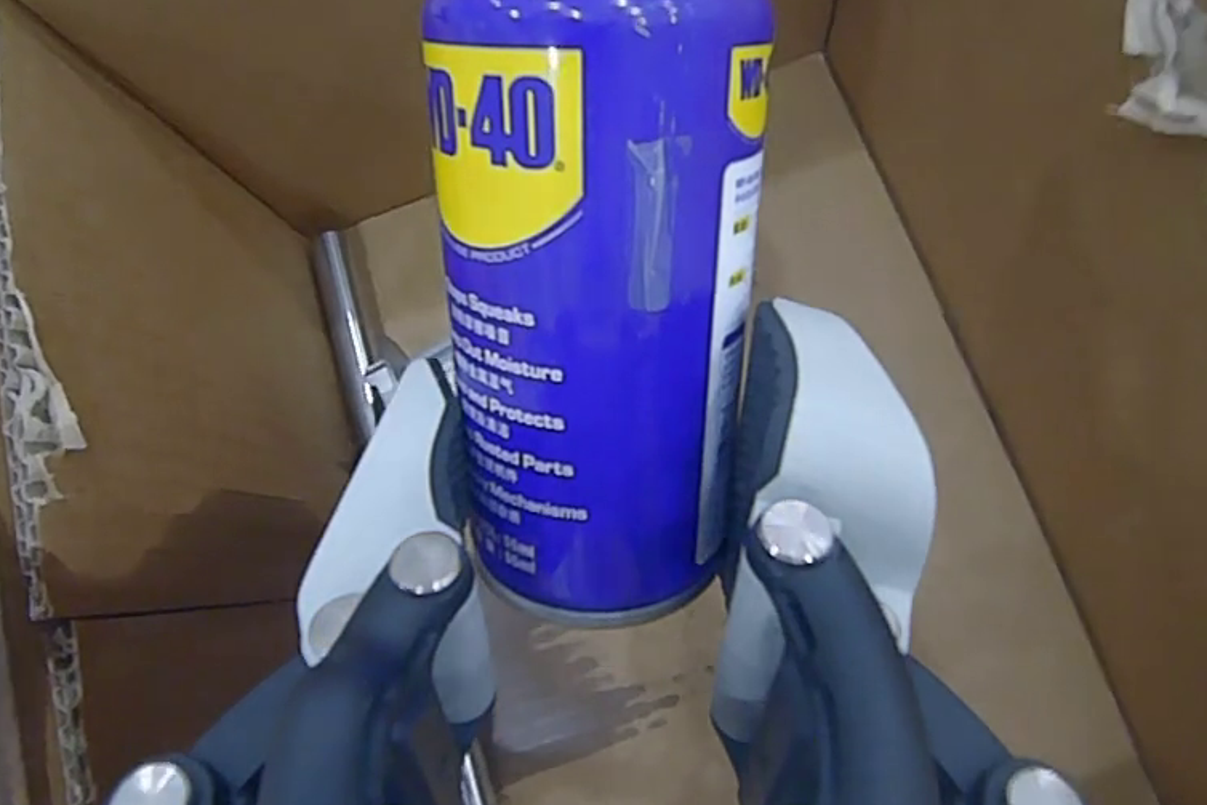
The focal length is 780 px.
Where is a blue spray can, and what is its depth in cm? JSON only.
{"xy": [596, 36], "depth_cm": 7.9}
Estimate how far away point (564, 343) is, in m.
0.093
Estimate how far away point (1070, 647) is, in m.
0.246
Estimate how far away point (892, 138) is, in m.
0.267
